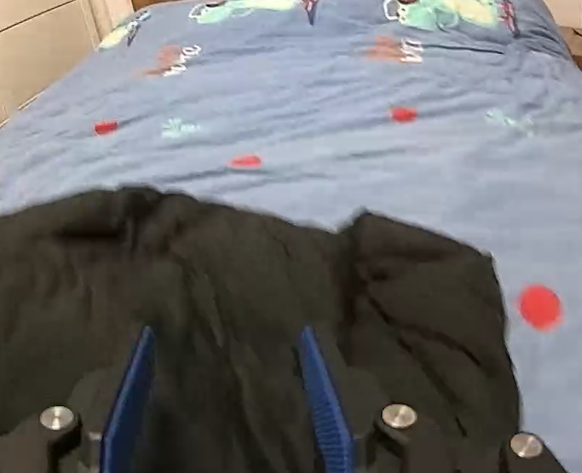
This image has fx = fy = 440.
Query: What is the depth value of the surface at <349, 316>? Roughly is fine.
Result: About 0.27m
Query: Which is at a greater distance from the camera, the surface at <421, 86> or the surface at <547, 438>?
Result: The surface at <421, 86>
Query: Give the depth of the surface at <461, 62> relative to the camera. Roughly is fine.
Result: About 0.84m
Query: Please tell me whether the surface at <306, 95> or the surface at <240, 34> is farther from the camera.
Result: The surface at <240, 34>
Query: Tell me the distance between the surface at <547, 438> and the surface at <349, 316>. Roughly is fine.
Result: About 0.19m
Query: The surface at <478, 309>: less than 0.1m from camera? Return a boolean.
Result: False
